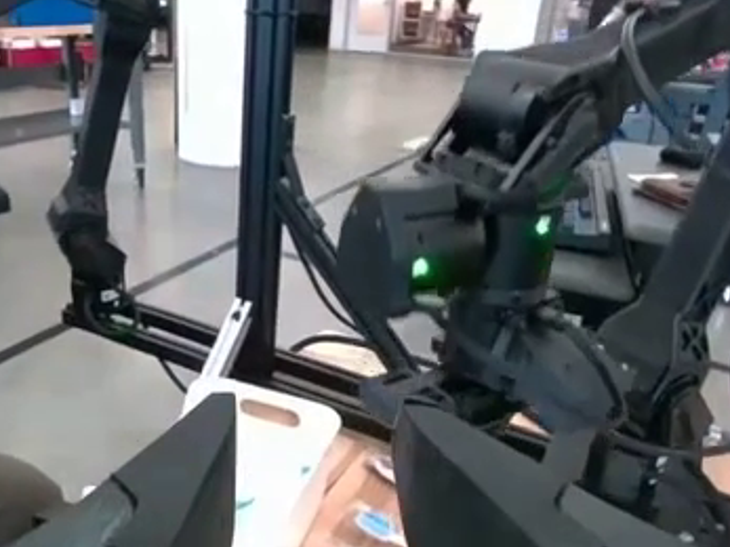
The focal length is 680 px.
(1) How much more distant than point (562,369) is point (625,230) in cm? Round it. Write numbers in words.
Solution: Fifty-three centimetres
(2) Point (518,150) to point (62,423), how far in cm? Round it. Write numbers in words.
Solution: One hundred ninety centimetres
(3) what depth is point (676,421) at
Use cm. Round it. Write numbers in words.
Solution: Fifty-six centimetres
(4) Need depth of point (461,512) from the camera. Use cm. Round it. Write numbers in words.
Solution: Eight centimetres
(5) How far is point (676,421) located from point (625,230) in cm? Round it. Write numbers in words.
Solution: Forty-three centimetres
(6) depth of point (62,423)
Use cm. Round it. Write numbers in words.
Solution: One hundred ninety-two centimetres
(7) Distance from point (461,512) to point (562,369) in cm? Round it. Write numbers in words.
Solution: Thirty-five centimetres
(8) How far is point (196,85) beyond point (518,150) as seen from the camera in cm? Round it. Write numbers in words.
Solution: Three hundred ninety-two centimetres
